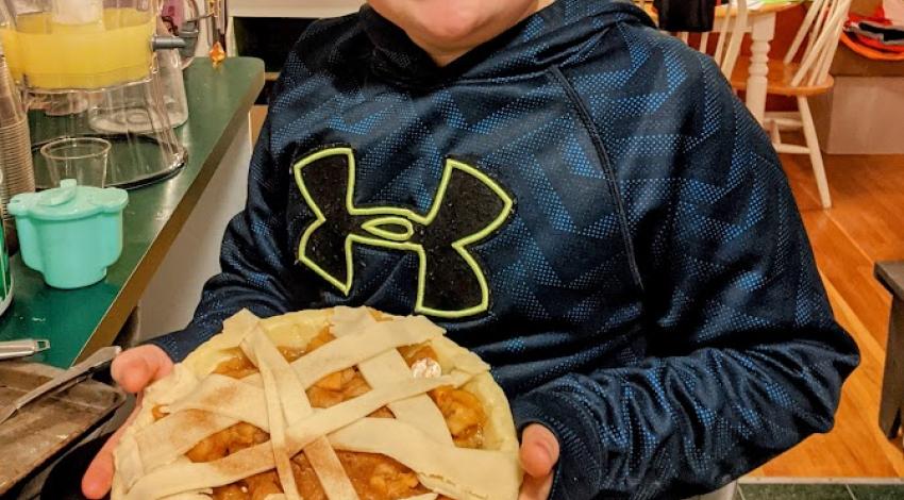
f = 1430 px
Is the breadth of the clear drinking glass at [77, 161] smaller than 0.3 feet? yes
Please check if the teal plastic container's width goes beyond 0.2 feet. yes
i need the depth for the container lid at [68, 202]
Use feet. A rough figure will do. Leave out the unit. 4
